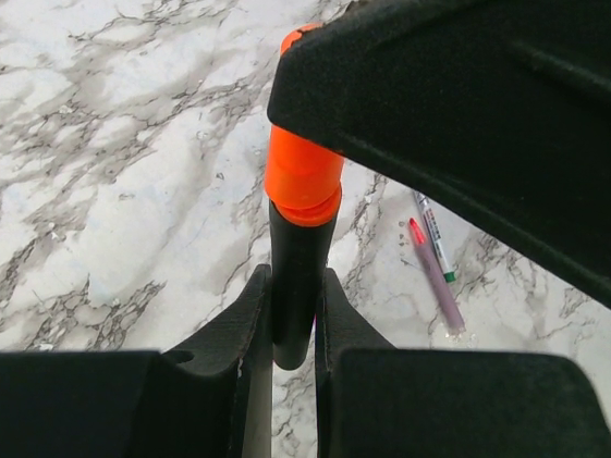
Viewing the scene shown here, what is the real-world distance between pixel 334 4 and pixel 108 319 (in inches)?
15.37

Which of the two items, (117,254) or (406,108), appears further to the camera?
(117,254)

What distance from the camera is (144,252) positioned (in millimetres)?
347

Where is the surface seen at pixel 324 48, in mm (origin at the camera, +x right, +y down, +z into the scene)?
(3, -26, 61)

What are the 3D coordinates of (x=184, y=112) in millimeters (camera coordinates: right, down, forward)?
(-112, -108, 396)

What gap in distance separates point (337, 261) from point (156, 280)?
0.482 feet

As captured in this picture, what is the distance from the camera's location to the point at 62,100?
386mm

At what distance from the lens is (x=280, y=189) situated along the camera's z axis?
3.79 inches

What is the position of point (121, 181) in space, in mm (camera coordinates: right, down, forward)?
(-156, -41, 366)

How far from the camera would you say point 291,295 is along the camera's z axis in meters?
0.12

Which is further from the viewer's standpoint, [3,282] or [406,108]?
[3,282]

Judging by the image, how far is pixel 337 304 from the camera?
0.11 meters

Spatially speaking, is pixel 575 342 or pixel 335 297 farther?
pixel 575 342

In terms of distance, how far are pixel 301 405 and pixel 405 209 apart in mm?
190

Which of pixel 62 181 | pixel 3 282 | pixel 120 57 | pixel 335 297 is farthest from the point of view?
pixel 120 57

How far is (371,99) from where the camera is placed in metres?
0.06

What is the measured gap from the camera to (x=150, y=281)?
1.114ft

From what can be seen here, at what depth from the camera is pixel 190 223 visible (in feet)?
1.18

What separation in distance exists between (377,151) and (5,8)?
500 mm

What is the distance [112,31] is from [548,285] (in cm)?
48.0

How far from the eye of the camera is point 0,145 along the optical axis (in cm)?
36.4

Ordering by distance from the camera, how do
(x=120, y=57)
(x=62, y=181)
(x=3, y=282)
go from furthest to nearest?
(x=120, y=57) > (x=62, y=181) > (x=3, y=282)

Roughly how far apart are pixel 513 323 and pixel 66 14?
51.0 cm
